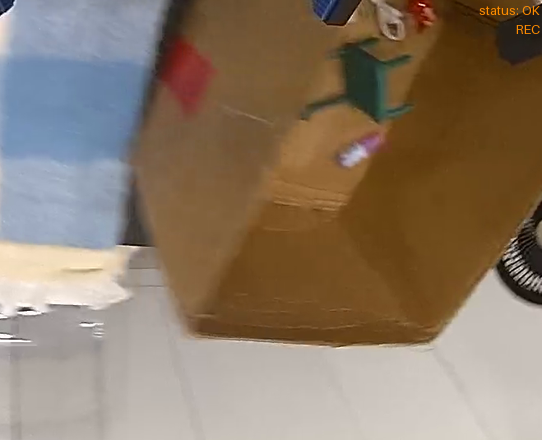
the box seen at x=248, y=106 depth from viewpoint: 11 in
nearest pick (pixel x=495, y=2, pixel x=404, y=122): Pixel x=495, y=2
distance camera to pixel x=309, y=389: 53 in
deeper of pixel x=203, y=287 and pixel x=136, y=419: Pixel x=136, y=419
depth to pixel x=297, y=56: 10 in
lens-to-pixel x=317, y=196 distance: 23 in
